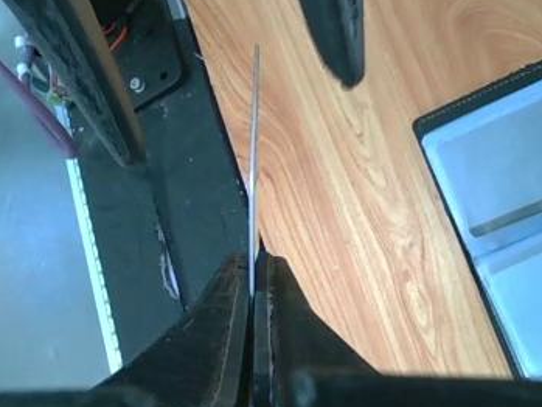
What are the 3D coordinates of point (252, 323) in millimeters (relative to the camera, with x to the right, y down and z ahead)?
(-3, 18, 101)

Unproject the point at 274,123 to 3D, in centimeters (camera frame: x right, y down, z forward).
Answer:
(0.2, -5.1, 42.4)

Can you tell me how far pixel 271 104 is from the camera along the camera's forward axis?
42.7 centimetres

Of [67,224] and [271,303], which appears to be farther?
[67,224]

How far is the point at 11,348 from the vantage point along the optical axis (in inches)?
19.23

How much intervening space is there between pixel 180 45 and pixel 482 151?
22.8 cm

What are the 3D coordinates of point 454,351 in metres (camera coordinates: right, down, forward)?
(0.094, 0.076, 0.345)

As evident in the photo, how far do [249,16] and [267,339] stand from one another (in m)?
0.386

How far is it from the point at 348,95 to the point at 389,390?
378 millimetres

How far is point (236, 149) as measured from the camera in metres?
0.432

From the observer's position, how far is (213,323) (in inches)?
3.89

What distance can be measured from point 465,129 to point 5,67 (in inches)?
14.70

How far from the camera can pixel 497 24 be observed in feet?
1.207

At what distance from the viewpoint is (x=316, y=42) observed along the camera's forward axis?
12.6cm

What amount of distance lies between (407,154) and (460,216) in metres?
0.051

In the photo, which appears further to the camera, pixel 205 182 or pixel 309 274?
pixel 205 182

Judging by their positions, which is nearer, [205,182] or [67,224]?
[205,182]

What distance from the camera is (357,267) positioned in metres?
0.379

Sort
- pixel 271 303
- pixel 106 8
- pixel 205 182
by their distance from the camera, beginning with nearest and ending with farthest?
pixel 271 303 < pixel 205 182 < pixel 106 8

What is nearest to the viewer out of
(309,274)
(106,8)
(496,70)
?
(496,70)

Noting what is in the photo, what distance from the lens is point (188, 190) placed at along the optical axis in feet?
1.444

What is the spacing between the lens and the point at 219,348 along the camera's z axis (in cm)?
8.9

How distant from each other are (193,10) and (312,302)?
0.229 meters
